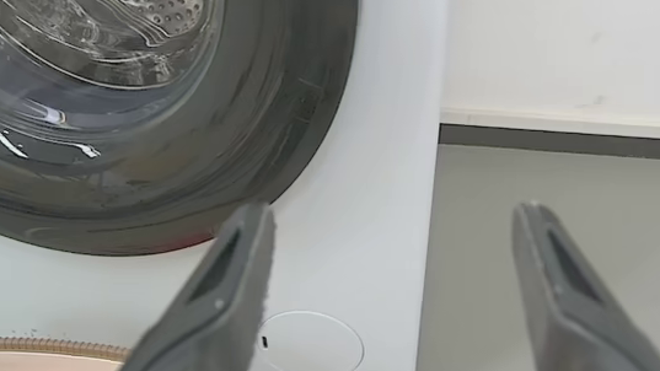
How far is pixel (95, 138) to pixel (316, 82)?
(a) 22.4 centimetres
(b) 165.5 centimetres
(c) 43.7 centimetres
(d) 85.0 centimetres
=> a
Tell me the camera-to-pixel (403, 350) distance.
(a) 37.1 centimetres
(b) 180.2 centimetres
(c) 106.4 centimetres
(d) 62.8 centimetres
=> d
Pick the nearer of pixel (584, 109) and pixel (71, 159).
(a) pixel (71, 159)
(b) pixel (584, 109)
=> a
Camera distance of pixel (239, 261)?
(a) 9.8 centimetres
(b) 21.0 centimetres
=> a
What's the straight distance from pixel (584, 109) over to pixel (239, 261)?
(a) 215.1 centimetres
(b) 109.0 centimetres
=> b
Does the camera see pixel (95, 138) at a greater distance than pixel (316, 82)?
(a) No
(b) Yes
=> b
